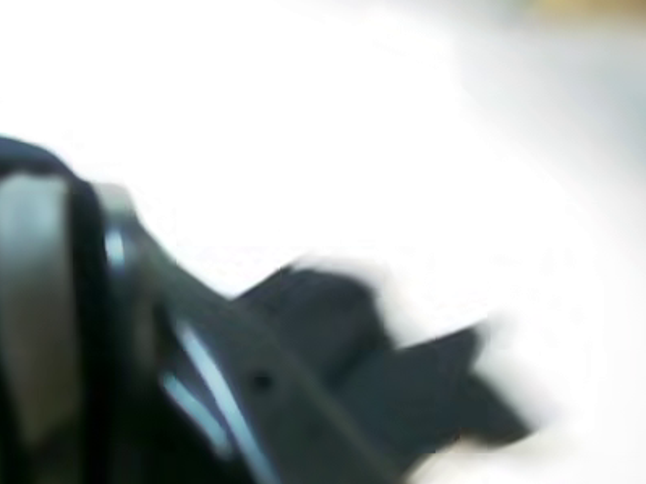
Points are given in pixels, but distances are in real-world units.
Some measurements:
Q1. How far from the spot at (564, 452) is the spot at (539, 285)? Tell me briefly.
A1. About 103 mm.

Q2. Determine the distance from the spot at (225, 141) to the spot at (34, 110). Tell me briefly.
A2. approx 106 mm

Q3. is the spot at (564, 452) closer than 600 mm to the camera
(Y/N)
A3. Y

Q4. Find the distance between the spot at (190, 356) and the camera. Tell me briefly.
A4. Looks like 87 mm.

